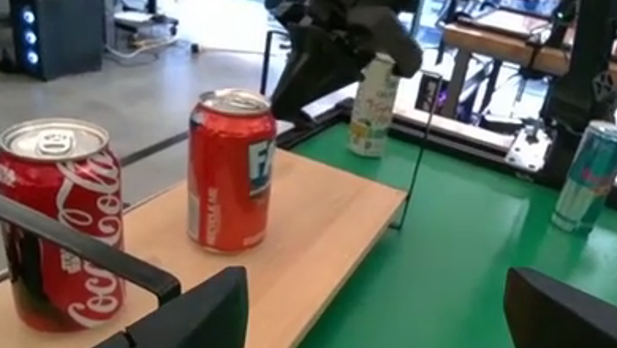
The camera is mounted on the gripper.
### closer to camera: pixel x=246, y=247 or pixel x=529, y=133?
pixel x=246, y=247

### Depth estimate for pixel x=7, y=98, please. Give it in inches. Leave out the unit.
120

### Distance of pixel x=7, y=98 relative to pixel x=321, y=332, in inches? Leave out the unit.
125

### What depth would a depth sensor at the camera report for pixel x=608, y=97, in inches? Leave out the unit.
27

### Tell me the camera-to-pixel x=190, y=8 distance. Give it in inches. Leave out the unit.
202

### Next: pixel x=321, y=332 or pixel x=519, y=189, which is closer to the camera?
pixel x=321, y=332

